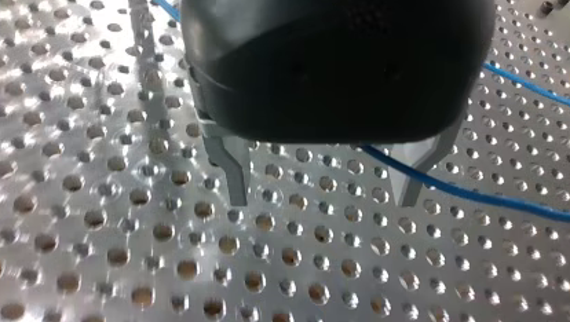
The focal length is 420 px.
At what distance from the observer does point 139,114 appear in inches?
8.25

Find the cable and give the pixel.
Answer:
(479, 194)

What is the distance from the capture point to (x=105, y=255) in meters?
0.171

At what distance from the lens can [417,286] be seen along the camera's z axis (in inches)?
7.59

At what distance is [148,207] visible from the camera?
185 millimetres

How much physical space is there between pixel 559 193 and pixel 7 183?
0.941ft

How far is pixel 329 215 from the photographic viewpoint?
20.2cm

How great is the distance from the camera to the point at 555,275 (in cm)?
21.2

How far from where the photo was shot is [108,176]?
0.189m

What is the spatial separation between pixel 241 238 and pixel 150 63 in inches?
4.30

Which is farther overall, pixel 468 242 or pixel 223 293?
pixel 468 242

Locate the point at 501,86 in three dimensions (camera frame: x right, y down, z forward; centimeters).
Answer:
(14.7, -5.1, 28.3)

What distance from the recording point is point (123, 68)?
222 mm

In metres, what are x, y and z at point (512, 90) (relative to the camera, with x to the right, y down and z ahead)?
(0.154, -0.048, 0.283)

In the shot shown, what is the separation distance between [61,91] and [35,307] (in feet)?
0.338

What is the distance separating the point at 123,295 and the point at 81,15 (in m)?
0.158

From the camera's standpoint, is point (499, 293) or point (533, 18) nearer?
point (499, 293)
